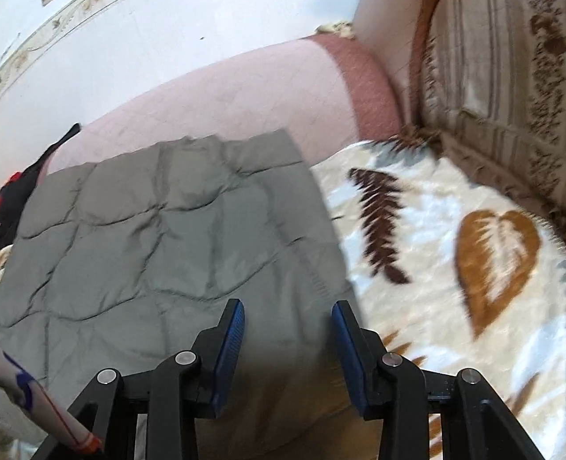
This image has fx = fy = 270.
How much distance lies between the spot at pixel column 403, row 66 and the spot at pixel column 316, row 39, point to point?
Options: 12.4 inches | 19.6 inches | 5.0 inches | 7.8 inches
7.8 inches
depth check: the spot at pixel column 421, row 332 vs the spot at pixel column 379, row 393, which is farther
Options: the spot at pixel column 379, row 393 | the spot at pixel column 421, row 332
the spot at pixel column 421, row 332
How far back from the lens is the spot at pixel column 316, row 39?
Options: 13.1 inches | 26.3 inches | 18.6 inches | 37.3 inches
18.6 inches
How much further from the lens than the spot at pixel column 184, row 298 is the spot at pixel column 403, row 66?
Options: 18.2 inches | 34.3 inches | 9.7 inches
9.7 inches
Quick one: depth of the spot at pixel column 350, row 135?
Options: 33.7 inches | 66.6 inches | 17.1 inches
17.1 inches
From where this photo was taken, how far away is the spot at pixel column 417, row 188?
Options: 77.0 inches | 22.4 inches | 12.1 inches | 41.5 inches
12.1 inches
